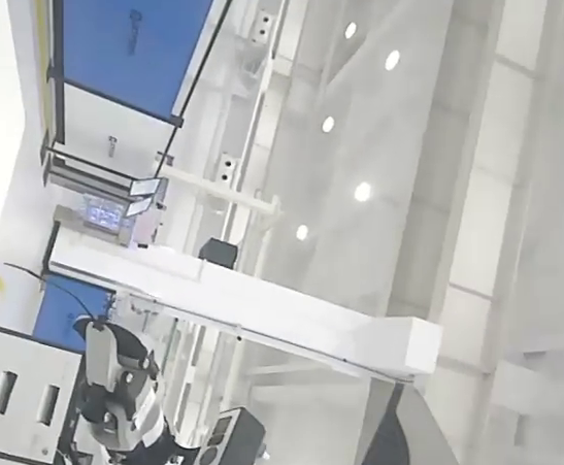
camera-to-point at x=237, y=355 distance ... 5.04m
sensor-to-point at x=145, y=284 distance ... 3.39m
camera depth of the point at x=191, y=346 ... 5.07m
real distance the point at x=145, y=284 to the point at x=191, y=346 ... 1.89m
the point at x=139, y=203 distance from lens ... 4.06m
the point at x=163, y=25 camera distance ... 2.89m
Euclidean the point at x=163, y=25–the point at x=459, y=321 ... 2.57m
